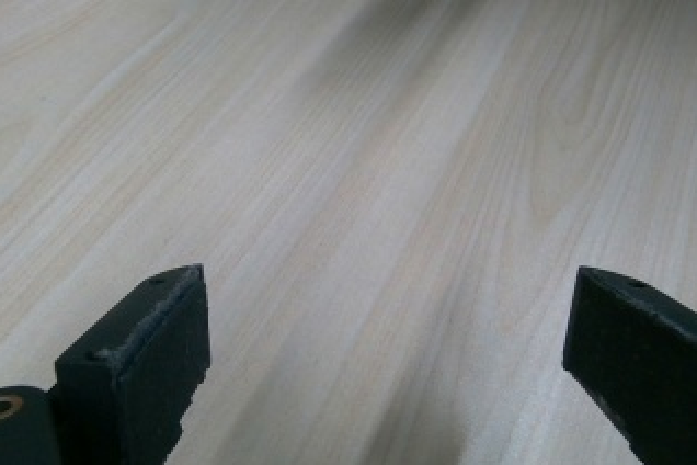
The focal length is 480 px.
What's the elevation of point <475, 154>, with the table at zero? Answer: Its height is 0.0 inches.
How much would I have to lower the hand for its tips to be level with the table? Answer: The drop is 1.1 inches.
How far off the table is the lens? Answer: It's 5.1 inches up.
